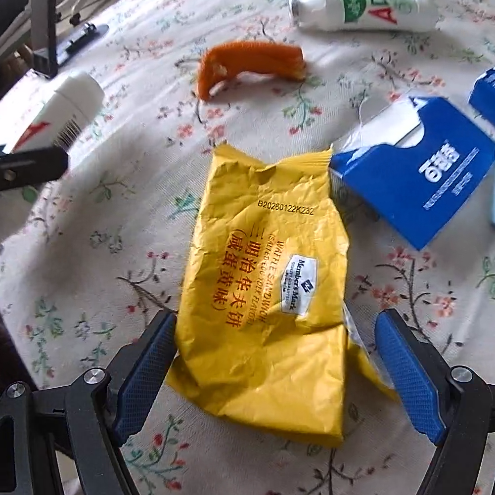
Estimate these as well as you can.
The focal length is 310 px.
In the image, to move the yellow wafer wrapper to the orange peel, is the direction down or up? Answer: Up
If the gripper fingers can only open to 100 mm, is the yellow wafer wrapper too wide to fit between them? Reply YES or NO. Answer: NO
